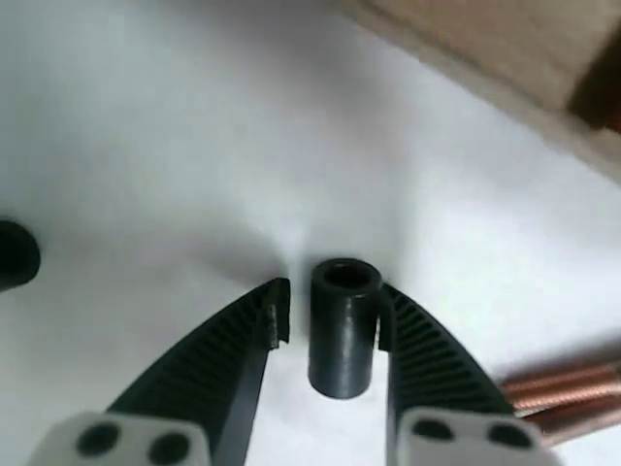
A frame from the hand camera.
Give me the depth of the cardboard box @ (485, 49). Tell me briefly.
The depth is 8.2 centimetres.
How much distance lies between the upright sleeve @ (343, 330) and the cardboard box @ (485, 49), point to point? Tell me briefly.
About 6.8 centimetres, straight-line.
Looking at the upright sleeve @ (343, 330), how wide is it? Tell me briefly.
It's about 2.1 centimetres across.
